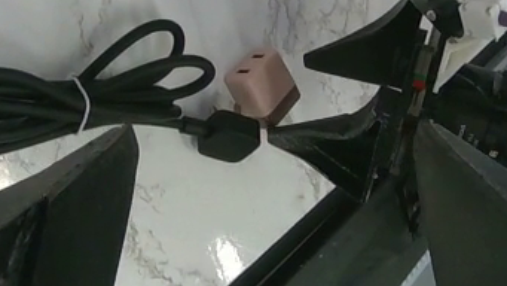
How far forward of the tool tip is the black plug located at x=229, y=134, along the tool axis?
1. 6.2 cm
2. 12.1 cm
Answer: 2.
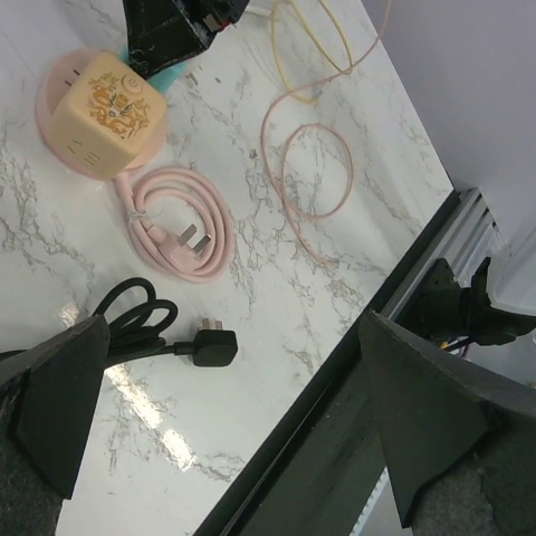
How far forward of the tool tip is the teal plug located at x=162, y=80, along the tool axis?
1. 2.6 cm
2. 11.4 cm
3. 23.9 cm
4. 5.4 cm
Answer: 3.
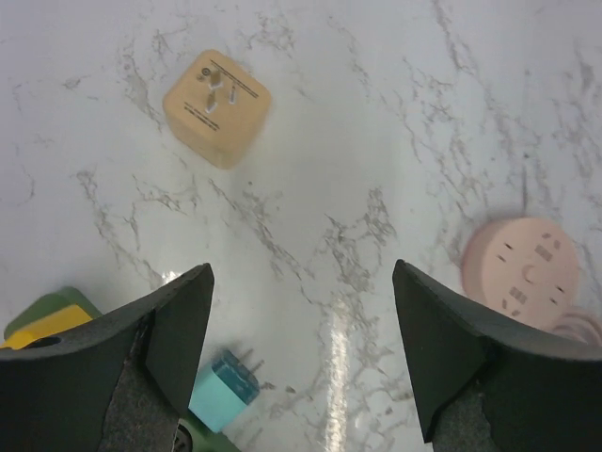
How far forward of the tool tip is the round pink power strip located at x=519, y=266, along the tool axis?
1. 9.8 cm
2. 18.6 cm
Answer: 1.
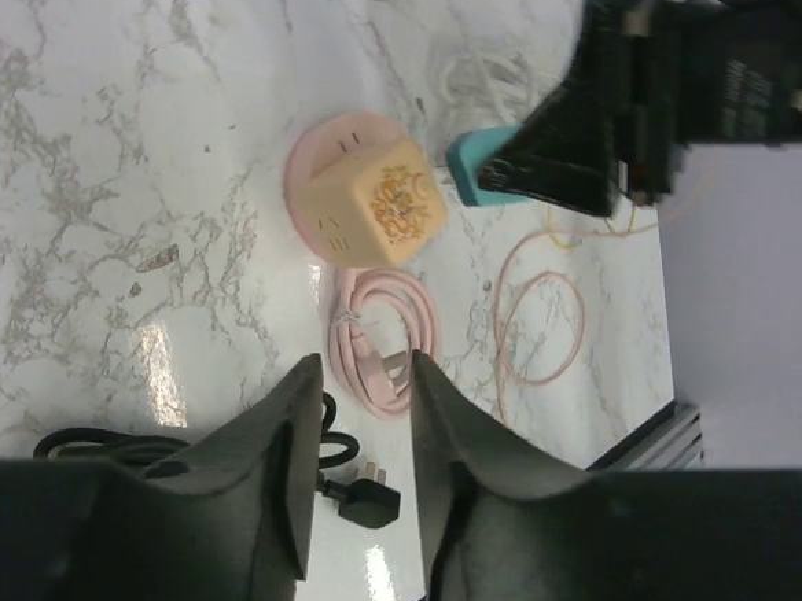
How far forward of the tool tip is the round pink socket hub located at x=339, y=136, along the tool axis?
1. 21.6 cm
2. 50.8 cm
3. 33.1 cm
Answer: 1.
